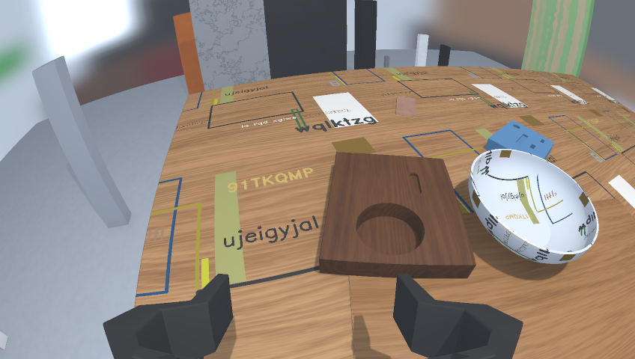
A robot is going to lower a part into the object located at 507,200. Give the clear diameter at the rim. about 13.6 centimetres
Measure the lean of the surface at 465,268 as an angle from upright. about 1°
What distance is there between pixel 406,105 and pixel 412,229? about 25.9 centimetres
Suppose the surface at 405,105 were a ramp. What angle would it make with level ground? about 0°
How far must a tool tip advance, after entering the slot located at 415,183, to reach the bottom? about 0.3 centimetres
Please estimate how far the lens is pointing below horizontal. about 39°
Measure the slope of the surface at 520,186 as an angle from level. about 32°
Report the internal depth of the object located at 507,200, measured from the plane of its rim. about 3.8 centimetres
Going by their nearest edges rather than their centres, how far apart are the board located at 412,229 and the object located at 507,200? about 1.1 centimetres
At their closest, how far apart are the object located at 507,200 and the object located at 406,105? about 16.2 centimetres
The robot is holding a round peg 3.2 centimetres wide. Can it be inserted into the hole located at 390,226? yep
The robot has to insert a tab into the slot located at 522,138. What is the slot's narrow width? about 0.8 centimetres
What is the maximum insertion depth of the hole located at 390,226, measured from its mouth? about 1.6 centimetres
